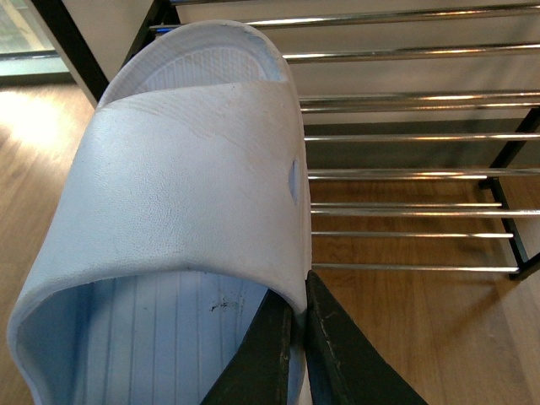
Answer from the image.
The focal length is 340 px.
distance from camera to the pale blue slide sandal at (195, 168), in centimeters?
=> 8.7 cm
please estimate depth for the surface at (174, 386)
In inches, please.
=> 4.7 in
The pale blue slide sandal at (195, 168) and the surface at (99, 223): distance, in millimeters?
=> 26 mm
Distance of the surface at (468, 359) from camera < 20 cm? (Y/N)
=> N
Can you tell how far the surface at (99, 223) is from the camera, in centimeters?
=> 7.9 cm
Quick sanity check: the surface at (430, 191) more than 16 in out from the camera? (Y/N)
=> Y
